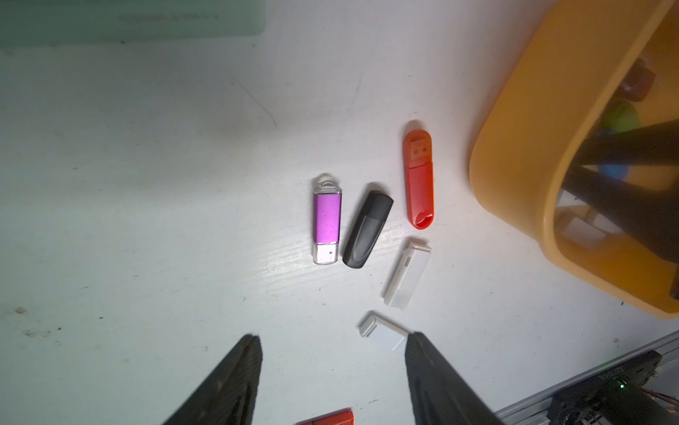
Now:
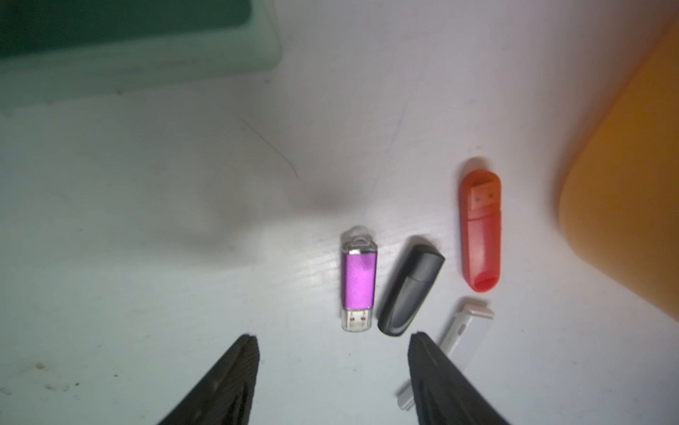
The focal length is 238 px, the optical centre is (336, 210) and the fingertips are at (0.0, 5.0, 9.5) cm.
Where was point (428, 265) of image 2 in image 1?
[381, 206]
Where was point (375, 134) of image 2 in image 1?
[338, 95]
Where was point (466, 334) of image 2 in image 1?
[411, 265]
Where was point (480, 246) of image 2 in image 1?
[418, 190]
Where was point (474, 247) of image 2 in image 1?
[414, 190]
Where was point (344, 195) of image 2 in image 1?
[315, 146]
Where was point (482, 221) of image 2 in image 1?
[419, 169]
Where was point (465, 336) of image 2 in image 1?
[411, 267]
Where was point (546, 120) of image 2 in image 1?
[461, 95]
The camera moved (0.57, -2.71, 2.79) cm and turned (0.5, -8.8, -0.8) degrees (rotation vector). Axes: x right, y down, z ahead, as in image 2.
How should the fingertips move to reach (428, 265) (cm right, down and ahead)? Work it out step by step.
Same point in image 1: (381, 206)
Lens distortion: small
Without the rotation = (381, 206) rotated by (-0.5, 8.8, 0.8) degrees = (420, 209)
Parallax in y = 209 - 265 = -56 px
Pixels from centre = 209 - 210 = -1 px
Depth = (focal length * move down - pixels from centre * move ahead) / parallax = (238 * (-2.71) - (-1) * 2.79) / (-56) = (-644.98 - (-2.79)) / (-56) = -642.19 / (-56) = 11.5 cm
Right of the camera ~ 4.4 cm
Down from the camera ~ 2.5 cm
From the fingertips = (right, down, depth) - fingertips = (4.4, 2.5, 11.5) - (0.0, 5.0, 9.5) = (4.4, -2.5, 2.0) cm
Would closing now pinch that exact spot? no
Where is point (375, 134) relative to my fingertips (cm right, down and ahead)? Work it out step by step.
Same point in image 1: (338, 95)
Lens distortion: small, but non-square pixels can throw off triangulation
Depth by eye ~ 10.1 cm
Right of the camera ~ 1.6 cm
Down from the camera ~ -3.0 cm
From the fingertips = (right, down, depth) - fingertips = (1.6, -3.0, 10.1) - (0.0, 5.0, 9.5) = (1.6, -8.0, 0.6) cm
Would closing now pinch that exact spot? no
